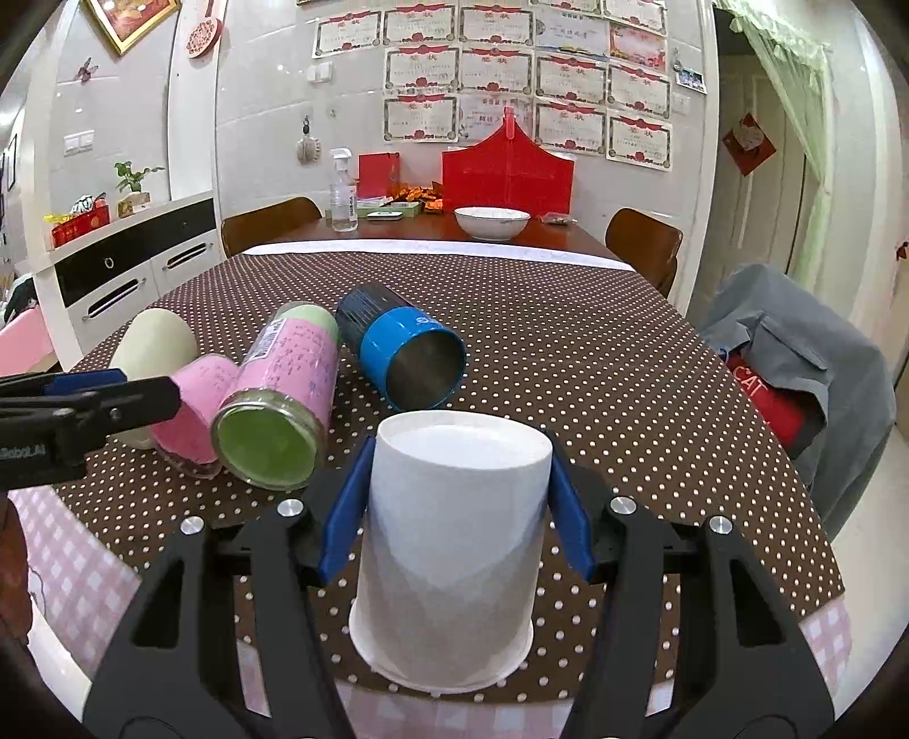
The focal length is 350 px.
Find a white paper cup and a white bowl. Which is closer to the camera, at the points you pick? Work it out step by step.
White paper cup: pixel (453, 540), depth ≈ 8.4 cm
White bowl: pixel (487, 224), depth ≈ 69.4 cm
Depths: 8.4 < 69.4
Closer: white paper cup
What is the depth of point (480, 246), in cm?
63.3
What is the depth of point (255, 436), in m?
0.170
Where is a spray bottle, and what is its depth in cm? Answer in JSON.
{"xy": [345, 219], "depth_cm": 81.8}
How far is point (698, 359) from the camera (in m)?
0.323
